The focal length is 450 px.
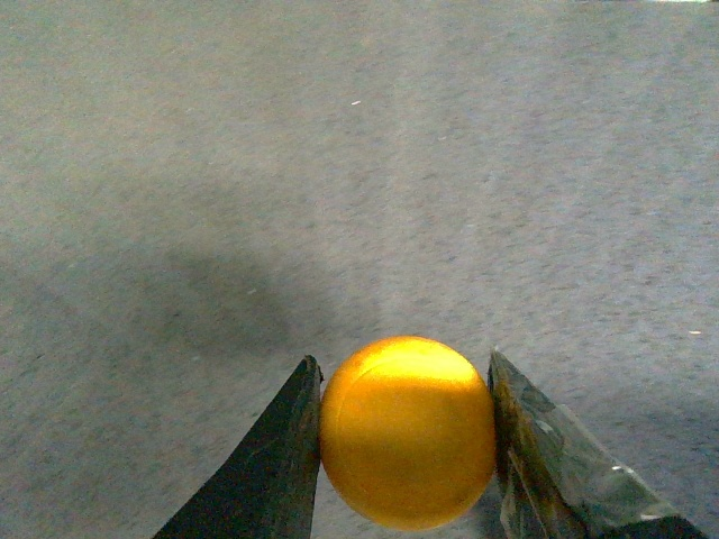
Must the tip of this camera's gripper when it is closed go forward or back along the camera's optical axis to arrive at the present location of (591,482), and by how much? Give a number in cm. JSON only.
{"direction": "back", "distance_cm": 4.0}

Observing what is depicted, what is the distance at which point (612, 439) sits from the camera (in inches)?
9.01

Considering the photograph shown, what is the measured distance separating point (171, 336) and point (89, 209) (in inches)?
5.45

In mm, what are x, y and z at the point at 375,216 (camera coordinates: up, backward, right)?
(41, -310, 11)

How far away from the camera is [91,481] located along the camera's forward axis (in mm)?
238

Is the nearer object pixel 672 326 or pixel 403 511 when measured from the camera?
pixel 403 511

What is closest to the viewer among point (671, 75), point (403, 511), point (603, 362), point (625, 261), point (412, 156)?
point (403, 511)

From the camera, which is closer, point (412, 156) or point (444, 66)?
point (412, 156)

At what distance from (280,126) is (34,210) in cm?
20.0

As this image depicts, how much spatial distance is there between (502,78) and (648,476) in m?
0.306

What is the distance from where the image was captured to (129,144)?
14.80 inches

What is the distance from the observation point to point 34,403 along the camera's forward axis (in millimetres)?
265

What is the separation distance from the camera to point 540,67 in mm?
376

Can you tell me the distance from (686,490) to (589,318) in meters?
0.095

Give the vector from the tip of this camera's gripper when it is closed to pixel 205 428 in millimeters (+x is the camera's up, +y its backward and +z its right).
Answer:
(-62, -143, -93)

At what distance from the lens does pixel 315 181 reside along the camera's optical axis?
0.334 metres

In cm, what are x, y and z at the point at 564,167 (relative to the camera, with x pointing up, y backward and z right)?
(7.8, -32.2, 14.8)

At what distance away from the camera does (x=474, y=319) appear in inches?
10.42

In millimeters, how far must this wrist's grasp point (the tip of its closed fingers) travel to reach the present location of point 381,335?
165

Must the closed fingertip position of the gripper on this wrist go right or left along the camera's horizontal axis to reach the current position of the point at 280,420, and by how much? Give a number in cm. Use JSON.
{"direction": "left", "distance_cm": 2.2}

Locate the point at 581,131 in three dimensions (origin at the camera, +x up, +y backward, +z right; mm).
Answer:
(110, -339, 169)

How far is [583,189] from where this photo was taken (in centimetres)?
31.1

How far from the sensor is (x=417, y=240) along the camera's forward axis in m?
0.297

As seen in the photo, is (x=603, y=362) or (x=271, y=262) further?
(x=271, y=262)

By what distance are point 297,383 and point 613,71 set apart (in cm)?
41.1

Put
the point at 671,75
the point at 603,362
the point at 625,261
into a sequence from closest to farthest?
the point at 603,362
the point at 625,261
the point at 671,75

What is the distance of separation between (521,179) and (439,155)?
6.1cm
